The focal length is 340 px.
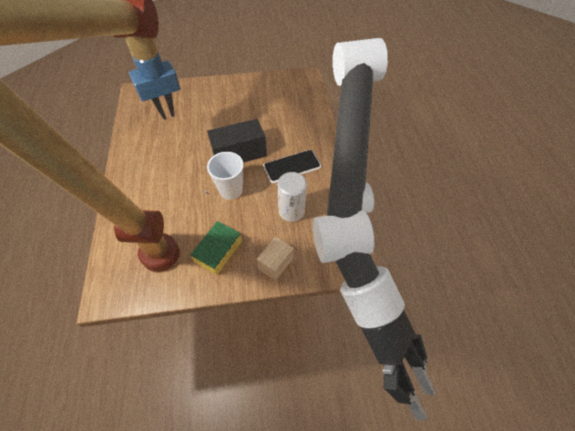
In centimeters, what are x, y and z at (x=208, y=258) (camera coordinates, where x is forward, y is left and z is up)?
(76.1, 17.7, -9.6)

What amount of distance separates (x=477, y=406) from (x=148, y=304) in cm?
124.2

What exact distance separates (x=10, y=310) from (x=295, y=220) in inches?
55.17

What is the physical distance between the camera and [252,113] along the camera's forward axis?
1065 mm

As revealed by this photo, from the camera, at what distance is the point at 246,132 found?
90.9 cm

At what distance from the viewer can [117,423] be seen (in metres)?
1.239

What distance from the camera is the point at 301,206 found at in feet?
2.649

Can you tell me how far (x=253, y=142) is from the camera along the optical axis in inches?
35.70

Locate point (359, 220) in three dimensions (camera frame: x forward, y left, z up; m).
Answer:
(0.460, -0.097, -0.006)

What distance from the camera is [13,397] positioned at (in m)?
1.282

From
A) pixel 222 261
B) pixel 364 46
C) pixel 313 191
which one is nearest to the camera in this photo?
pixel 364 46

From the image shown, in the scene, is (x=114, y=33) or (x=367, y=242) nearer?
(x=367, y=242)

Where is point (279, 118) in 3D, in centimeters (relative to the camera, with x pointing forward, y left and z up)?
(105.2, 2.6, 29.8)

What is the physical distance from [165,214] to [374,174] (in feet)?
4.159

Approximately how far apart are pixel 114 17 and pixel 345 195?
44.1 centimetres

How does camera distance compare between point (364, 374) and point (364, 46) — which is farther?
point (364, 374)

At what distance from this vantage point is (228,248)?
0.774 m

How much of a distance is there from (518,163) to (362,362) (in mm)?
1415

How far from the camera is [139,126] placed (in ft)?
3.397

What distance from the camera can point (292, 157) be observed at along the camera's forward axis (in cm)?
95.9

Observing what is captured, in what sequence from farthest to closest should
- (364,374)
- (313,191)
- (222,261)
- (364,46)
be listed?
(364,374) > (313,191) > (222,261) > (364,46)

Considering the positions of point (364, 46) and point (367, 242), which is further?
point (364, 46)

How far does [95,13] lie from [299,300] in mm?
1239
